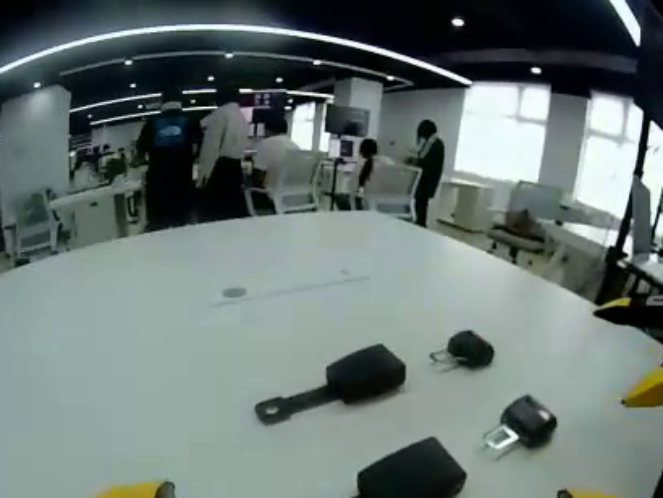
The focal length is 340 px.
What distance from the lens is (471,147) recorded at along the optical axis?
542.2cm

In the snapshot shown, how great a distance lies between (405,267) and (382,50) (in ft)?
17.487

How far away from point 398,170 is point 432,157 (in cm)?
63.5

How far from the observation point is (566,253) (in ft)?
6.971

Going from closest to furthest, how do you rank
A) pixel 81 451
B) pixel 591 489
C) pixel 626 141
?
pixel 591 489 < pixel 81 451 < pixel 626 141

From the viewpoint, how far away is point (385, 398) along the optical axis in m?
0.328

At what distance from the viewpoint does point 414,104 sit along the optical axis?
21.333ft

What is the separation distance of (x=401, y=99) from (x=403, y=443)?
7.479 m

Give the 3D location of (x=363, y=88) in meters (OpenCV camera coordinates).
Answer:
(0.547, -3.280, 6.407)

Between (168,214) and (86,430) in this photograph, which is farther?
(168,214)

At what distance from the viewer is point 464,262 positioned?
847mm

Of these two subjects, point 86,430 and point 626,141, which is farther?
point 626,141

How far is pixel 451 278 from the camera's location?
71.2cm

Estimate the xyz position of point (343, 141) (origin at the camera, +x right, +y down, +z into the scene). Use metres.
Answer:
(0.141, -1.491, 4.597)

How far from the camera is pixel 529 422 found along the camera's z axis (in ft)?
0.843

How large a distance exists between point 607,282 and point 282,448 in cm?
118.5

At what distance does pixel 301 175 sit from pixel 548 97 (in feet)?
13.399

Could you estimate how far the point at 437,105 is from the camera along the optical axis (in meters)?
5.999

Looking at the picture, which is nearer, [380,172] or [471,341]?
[471,341]

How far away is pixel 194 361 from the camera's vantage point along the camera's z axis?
37.6cm

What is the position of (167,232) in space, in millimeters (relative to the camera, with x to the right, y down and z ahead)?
(-535, -80, 1048)

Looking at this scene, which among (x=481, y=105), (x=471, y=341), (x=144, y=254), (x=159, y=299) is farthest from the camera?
(x=481, y=105)

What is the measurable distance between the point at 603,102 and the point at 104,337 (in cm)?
557.7
